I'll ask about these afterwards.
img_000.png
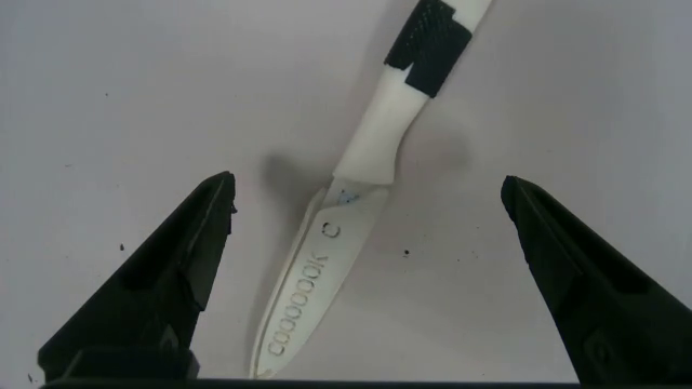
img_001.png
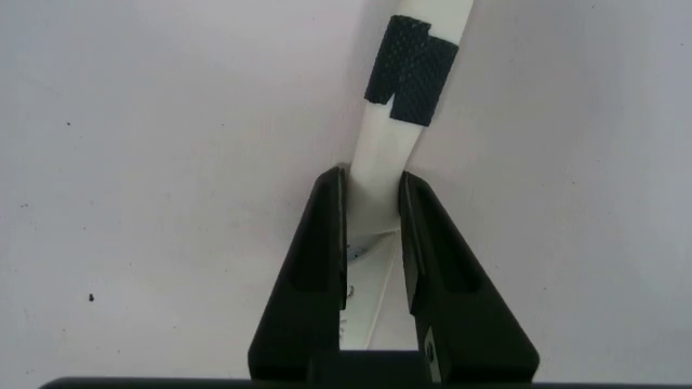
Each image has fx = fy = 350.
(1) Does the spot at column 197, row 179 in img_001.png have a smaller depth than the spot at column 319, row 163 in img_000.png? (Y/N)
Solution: Y.
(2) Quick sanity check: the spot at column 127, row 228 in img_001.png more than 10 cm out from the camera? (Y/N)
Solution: Y.
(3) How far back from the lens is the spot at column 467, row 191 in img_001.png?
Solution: About 13.1 cm.
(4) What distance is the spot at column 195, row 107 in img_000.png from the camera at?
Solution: About 15.8 cm.
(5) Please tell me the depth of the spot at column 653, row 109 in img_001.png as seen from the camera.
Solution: About 11.9 cm.
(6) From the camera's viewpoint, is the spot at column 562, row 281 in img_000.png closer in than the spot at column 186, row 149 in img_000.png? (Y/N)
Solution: Y.
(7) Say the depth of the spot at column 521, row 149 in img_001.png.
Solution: About 12.5 cm.
